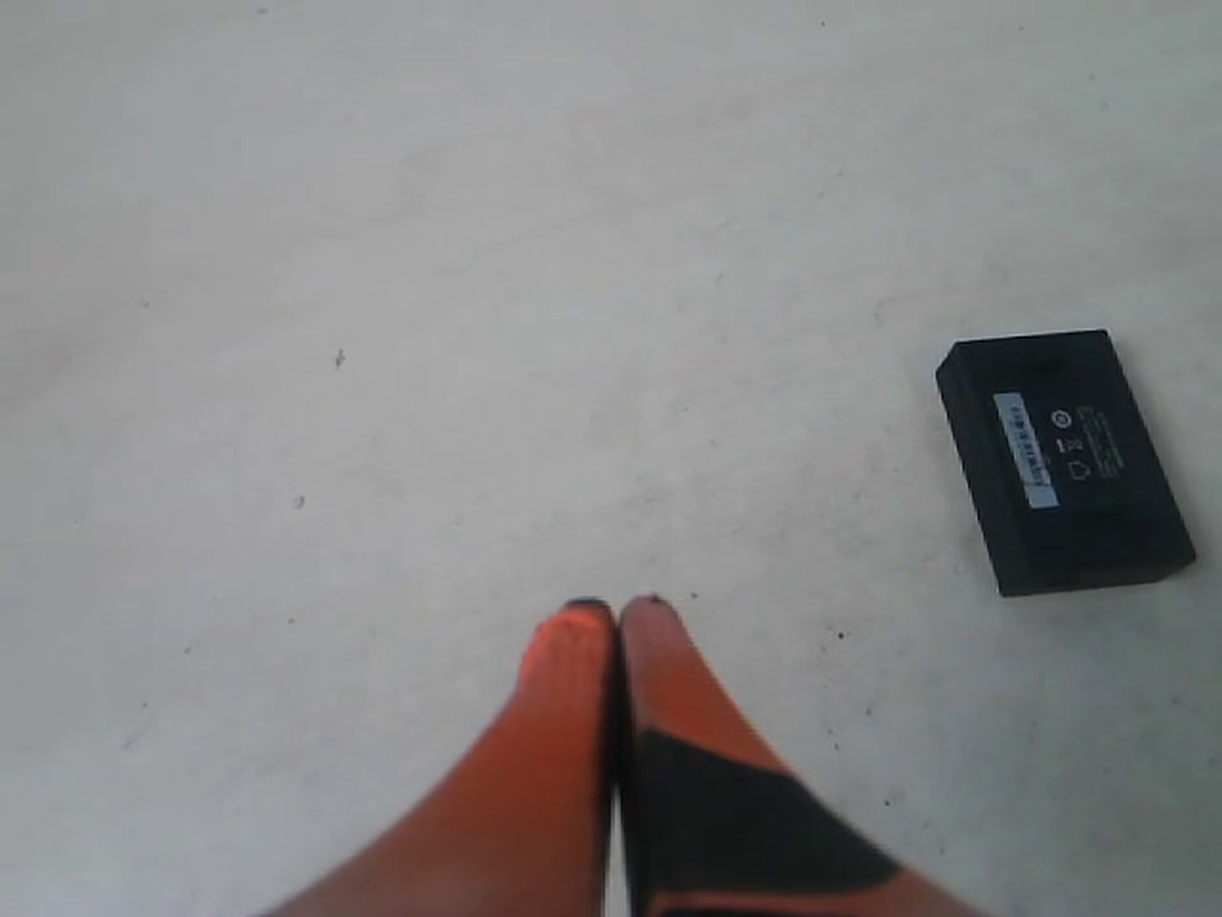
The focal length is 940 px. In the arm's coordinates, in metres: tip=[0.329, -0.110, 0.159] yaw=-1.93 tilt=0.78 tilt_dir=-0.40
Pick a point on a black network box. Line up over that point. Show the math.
Black network box: at (1066, 482)
Where the gripper would land: (586, 764)
Error right in the image ≈ 0.148 m
Error up in the image ≈ 0.083 m
Image right, in the arm's axes = (cos(yaw), sin(yaw)) = (cos(-1.93), sin(-1.93)) = (-0.352, -0.936)
Image up, in the arm's axes = (-sin(yaw), cos(yaw)) = (0.936, -0.352)
Move = error right · image right + error up · image up = 0.148 · (-0.352, -0.936) + 0.083 · (0.936, -0.352) = (0.026, -0.168) m
Target = tip + move = (0.329, -0.110) + (0.026, -0.168) = (0.355, -0.278) m
Distance to move = √(0.026² + (-0.168)²) = 0.170 m
Lined up already (within 0.02 m)? 0.170 ≥ 0.02, so no
